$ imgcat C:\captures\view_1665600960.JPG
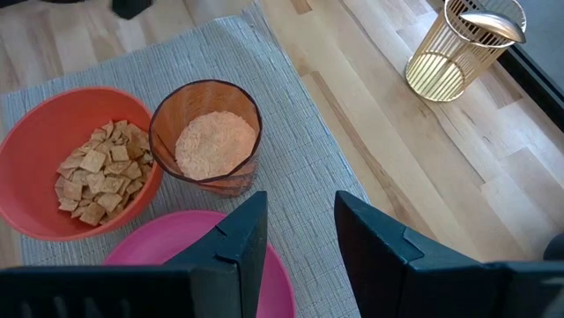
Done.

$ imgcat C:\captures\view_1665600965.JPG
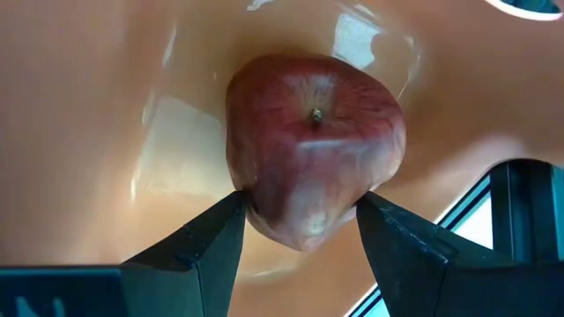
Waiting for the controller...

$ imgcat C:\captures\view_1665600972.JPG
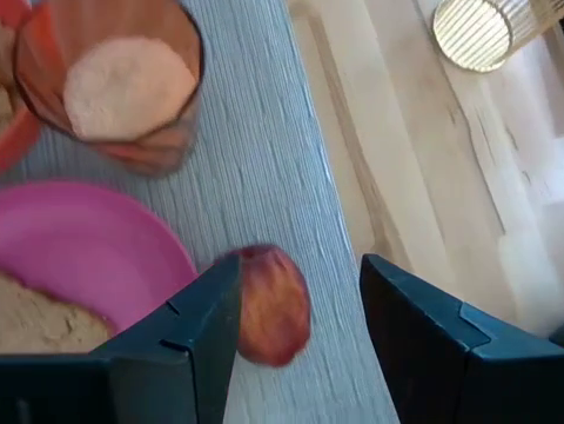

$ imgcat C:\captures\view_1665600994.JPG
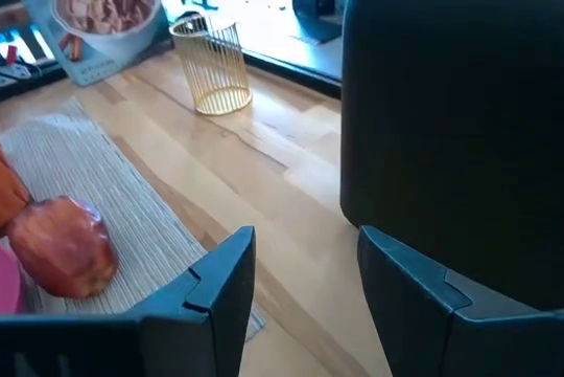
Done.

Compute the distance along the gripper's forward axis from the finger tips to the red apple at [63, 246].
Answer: 0.102 meters
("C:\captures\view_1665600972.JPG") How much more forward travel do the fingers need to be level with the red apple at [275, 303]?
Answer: 0.102 meters
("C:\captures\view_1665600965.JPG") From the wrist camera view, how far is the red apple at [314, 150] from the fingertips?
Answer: 0.030 meters
